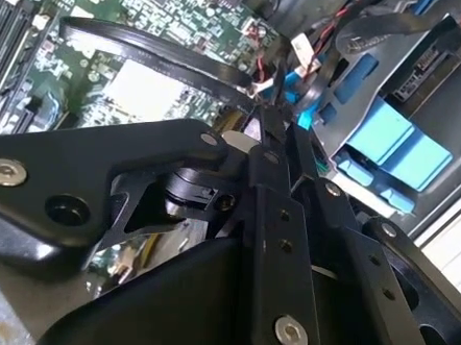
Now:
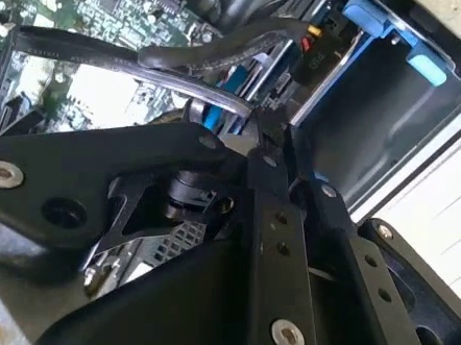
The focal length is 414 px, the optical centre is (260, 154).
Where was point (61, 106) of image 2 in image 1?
[89, 109]
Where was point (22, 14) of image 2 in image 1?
[57, 5]
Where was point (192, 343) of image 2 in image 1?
on the gripper
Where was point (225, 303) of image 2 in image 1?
on the gripper
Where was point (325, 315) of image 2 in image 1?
on the gripper
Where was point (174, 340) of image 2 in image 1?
on the gripper
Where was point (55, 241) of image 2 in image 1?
on the gripper
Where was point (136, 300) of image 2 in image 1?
on the gripper
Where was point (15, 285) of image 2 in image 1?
on the gripper
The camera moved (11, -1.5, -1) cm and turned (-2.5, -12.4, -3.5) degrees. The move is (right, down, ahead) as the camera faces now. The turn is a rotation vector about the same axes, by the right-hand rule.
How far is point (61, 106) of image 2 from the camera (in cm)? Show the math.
Same point in image 1: (89, 109)
Lens distortion: small
With the camera's turn undone = (89, 109) rotated by (2.5, 12.4, 3.5) degrees = (189, 87)
Shift in x = 189 - 61 = 128 px
Pixels from centre = 189 - 260 = -71 px
Depth = (focal length * move right - pixels from centre * move ahead) / shift = (414 * 11 - (-71) * (-1)) / 128 = (4554 - 71) / 128 = 4483 / 128 = 35.0 cm
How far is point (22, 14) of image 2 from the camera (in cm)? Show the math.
Same point in image 1: (57, 5)
Lens distortion: small
With the camera's turn undone = (57, 5) rotated by (2.5, 12.4, 3.5) degrees = (166, -13)
Shift in x = 166 - 22 = 144 px
Pixels from centre = 166 - 260 = -94 px
Depth = (focal length * move right - pixels from centre * move ahead) / shift = (414 * 11 - (-94) * (-1)) / 144 = (4554 - 94) / 144 = 4460 / 144 = 31.0 cm
